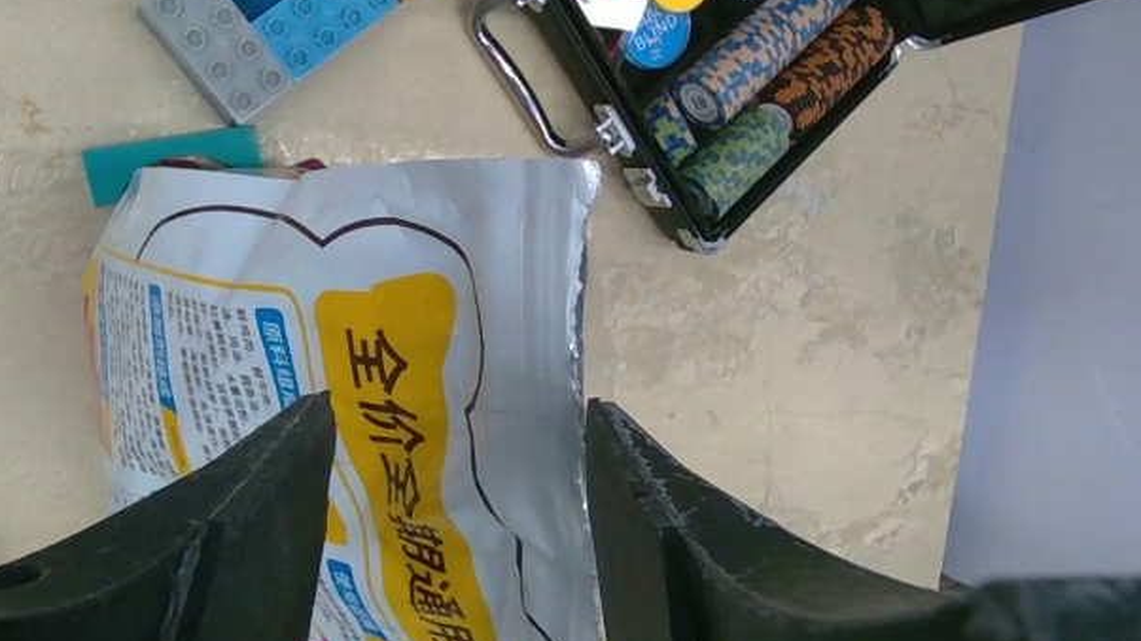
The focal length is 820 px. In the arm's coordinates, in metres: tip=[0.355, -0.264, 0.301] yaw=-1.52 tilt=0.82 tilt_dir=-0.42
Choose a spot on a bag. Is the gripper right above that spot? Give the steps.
Bag: pixel (407, 350)
Going straight down, the gripper lands at: (385, 366)
Error right in the picture: about 0.004 m
Error up in the picture: about 0.004 m
Picture right, in the arm's axes = (cos(yaw), sin(yaw)) = (cos(-1.52), sin(-1.52)) = (0.051, -0.999)
Picture up, in the arm's axes = (-sin(yaw), cos(yaw)) = (0.999, 0.051)
Move = error right * picture right + error up * picture up = 0.004 * (0.051, -0.999) + 0.004 * (0.999, 0.051) = (0.004, -0.004) m
Target = tip + move = (0.355, -0.264) + (0.004, -0.004) = (0.359, -0.268) m
Length of the move = sqrt(0.004^2 + (-0.004)^2) = 0.006 m
Lined up (within 0.02 m)? 0.006 < 0.02, so yes
